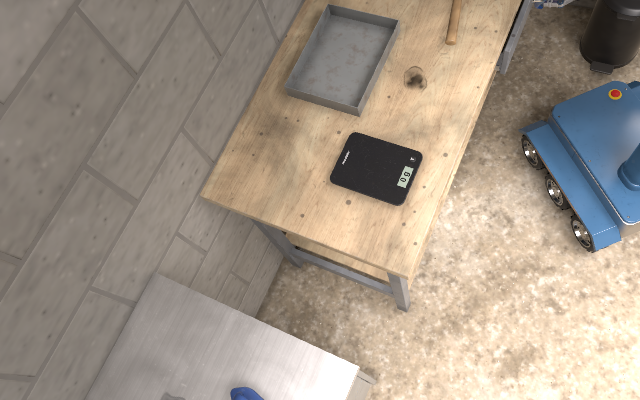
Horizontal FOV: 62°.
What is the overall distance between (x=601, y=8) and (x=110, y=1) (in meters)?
2.004

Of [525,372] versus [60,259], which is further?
[525,372]

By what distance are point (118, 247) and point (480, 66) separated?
3.628 feet

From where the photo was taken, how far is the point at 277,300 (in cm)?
231.6

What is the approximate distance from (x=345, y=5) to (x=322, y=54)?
19.7cm

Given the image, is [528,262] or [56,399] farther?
[528,262]

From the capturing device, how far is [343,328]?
2.218m

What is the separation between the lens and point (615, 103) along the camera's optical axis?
6.820 feet

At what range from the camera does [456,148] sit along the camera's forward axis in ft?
4.751

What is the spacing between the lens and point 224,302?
196.3cm

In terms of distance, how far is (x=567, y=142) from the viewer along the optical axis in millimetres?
2075

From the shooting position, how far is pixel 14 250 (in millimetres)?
1015

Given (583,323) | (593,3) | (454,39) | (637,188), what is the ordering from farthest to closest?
(593,3) → (583,323) → (637,188) → (454,39)

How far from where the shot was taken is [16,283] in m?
1.046

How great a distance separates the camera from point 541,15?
2.600 metres

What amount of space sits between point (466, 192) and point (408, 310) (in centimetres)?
58.3

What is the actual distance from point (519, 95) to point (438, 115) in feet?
3.809

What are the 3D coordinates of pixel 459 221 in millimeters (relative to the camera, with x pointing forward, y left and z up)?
(2294, -605, -93)

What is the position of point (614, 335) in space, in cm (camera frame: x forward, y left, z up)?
(201.7, -112.2, -51.6)

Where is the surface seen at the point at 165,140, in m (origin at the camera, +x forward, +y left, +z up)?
(1.326, 0.387, 0.149)

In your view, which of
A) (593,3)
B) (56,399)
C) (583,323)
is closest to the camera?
(56,399)

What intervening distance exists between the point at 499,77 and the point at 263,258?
1.405m

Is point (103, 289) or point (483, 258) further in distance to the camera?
point (483, 258)
